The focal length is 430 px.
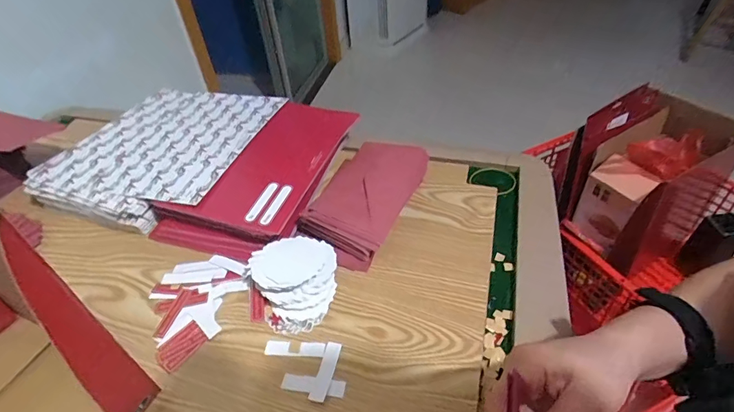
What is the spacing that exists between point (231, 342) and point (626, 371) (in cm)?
34.1

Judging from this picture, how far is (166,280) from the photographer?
48.7 centimetres

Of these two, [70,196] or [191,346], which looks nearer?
[191,346]

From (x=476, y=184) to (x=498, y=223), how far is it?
68 millimetres

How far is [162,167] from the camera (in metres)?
0.555

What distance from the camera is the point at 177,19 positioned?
109.0cm

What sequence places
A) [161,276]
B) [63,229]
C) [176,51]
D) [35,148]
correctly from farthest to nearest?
[176,51], [35,148], [63,229], [161,276]

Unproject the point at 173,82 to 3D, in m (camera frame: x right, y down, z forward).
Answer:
(-0.548, -0.348, 1.207)

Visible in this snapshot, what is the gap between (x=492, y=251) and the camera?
49.6 centimetres

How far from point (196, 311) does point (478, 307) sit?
29.5 cm

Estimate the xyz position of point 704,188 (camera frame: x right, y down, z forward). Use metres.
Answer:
(0.595, -0.031, 0.749)

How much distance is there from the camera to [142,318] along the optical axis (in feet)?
1.484

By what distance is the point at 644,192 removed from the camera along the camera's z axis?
0.665 meters

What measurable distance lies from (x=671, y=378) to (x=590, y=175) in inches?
19.31

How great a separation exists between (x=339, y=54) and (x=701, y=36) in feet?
5.279

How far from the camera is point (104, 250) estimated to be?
528mm

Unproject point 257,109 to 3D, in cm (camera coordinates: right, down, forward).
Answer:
(-16.2, -14.4, 63.5)

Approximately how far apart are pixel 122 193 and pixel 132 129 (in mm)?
142

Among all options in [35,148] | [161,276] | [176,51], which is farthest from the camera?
[176,51]

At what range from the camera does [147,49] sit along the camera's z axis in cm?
113.9

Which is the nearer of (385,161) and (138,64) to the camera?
(385,161)

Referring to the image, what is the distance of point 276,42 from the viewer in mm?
1669

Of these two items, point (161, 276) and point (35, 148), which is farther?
point (35, 148)
